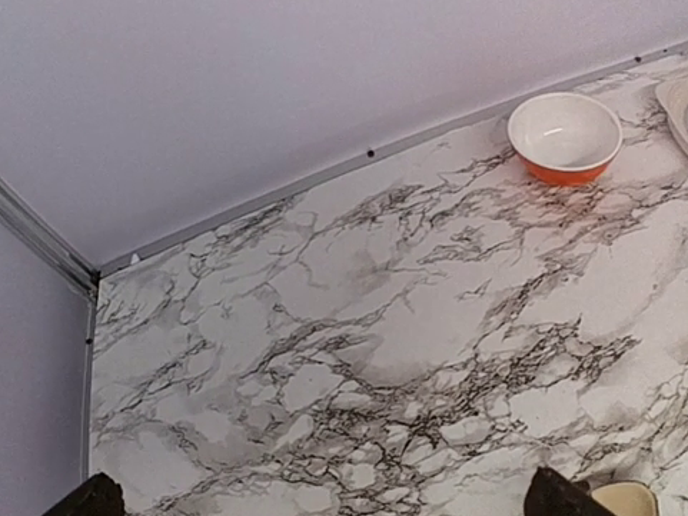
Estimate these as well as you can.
**Question:** Quick sanity check: the surface at column 488, row 39 more than 900mm out from the camera?
**Answer:** No.

**Question:** Tell me the distance from the viewpoint to the surface at column 461, row 485.
**Answer:** 337mm.

**Question:** Give me the depth of the surface at column 378, row 113.
**Answer:** 566mm or so.

**Question:** What's the distance to the surface at column 200, row 199 from the camera position?
**Answer:** Maybe 602mm.

**Question:** i need the depth for the surface at column 65, row 302
**Answer:** Its depth is about 594mm.

